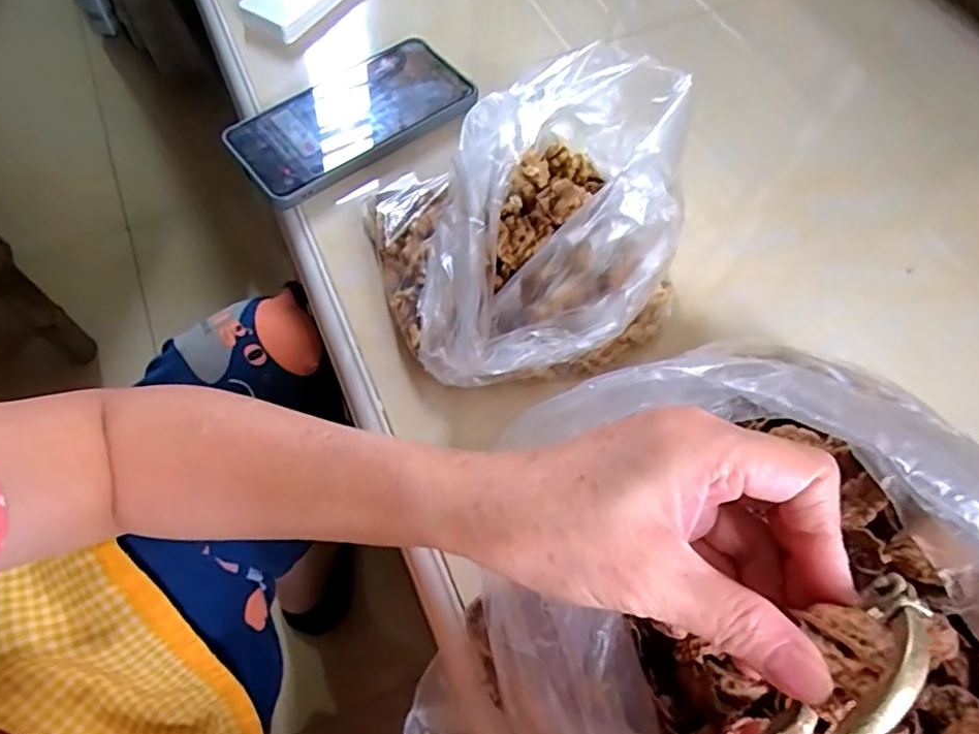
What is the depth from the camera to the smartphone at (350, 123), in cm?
40.0
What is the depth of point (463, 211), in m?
0.27
